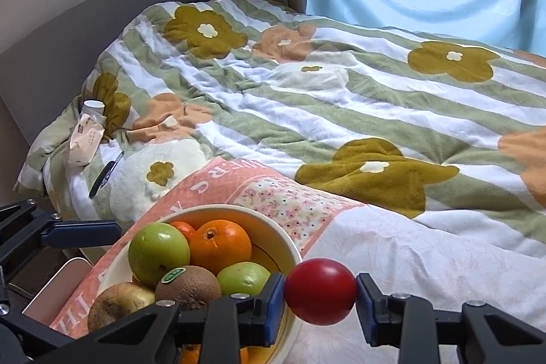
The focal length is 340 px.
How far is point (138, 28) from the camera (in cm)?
99.4
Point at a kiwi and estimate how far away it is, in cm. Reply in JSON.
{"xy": [192, 287], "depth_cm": 20.9}
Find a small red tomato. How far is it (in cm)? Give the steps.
Location: (320, 289)
Opposite edges: (309, 322), (330, 259)
Size in pixels = sqrt((330 - 309)^2 + (322 - 259)^2) = 66 px
True size ≈ 2.8 cm
Depth = focal length * true size / size in pixels = 340 * 2.8 / 66 = 14.4 cm
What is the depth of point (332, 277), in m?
0.14
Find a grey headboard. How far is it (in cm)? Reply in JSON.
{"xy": [34, 92], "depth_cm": 82.9}
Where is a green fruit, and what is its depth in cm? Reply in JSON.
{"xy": [159, 247], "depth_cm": 24.6}
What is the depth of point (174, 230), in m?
0.26
